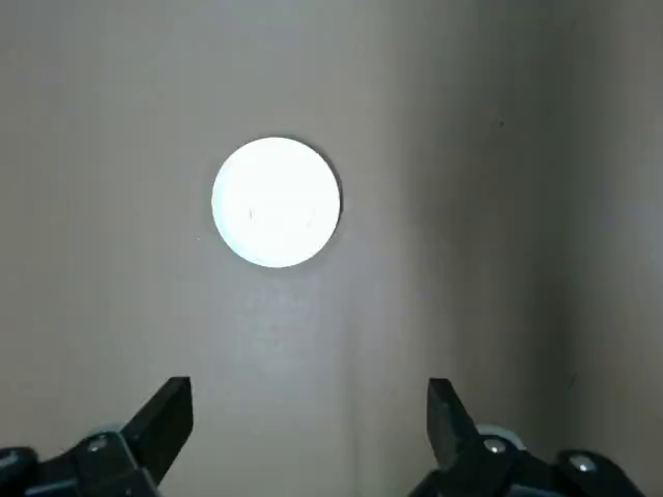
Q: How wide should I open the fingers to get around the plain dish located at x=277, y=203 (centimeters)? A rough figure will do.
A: Roughly 19 centimeters.
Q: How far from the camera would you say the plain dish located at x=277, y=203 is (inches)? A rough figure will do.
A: Somewhere near 23 inches.
